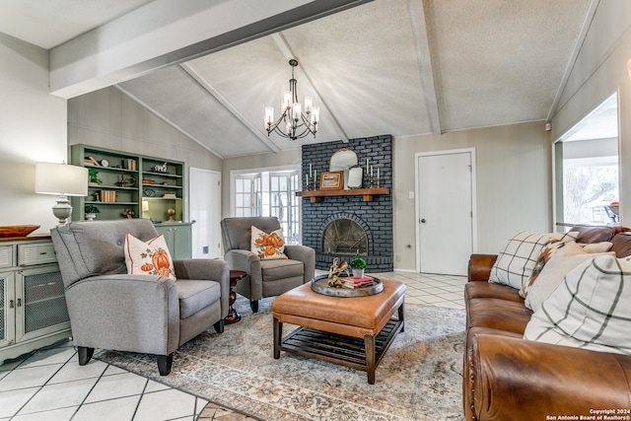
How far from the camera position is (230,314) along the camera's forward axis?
2.68m

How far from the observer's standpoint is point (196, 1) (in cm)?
215

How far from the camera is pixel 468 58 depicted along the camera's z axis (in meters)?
3.16

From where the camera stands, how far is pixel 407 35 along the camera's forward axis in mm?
2957

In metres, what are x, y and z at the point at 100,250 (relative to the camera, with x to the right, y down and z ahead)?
(-1.42, 0.27, 1.98)

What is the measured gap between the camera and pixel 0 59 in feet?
8.53

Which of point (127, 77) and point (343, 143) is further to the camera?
point (343, 143)

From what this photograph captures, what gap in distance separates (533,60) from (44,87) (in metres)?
4.85

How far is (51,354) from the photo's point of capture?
2098 mm

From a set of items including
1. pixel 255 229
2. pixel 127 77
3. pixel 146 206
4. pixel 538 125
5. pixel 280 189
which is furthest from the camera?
pixel 280 189

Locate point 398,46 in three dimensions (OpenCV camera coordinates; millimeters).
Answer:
(858, -1686, 3105)

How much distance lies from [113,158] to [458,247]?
5373mm

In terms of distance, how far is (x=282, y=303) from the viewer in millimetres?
1900

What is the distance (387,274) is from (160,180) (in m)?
4.13

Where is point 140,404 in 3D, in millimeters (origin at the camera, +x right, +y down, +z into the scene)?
(-885, 982, 1524)

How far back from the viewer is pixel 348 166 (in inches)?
200

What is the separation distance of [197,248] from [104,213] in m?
1.69

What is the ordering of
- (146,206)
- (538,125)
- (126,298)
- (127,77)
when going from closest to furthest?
1. (126,298)
2. (127,77)
3. (538,125)
4. (146,206)

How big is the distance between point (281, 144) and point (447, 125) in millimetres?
2800

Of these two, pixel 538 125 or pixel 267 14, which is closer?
pixel 267 14

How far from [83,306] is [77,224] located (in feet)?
1.71

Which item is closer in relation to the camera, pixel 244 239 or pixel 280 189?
pixel 244 239

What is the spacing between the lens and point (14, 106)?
8.77 feet
